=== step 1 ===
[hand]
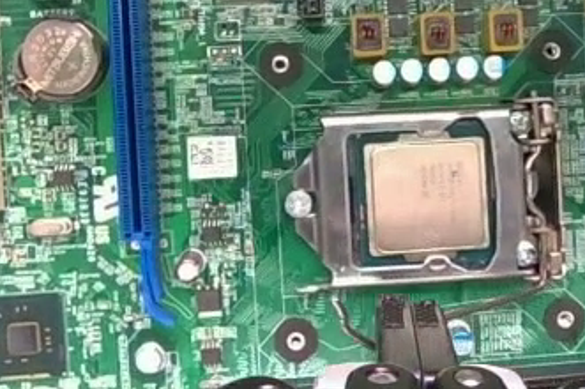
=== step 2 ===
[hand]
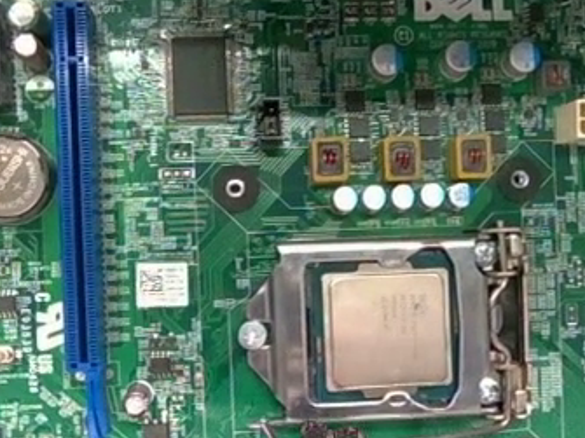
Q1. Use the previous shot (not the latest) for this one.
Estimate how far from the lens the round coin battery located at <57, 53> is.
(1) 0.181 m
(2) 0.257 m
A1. 1

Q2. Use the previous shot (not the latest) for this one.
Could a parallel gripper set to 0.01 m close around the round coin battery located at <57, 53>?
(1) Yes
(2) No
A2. 2

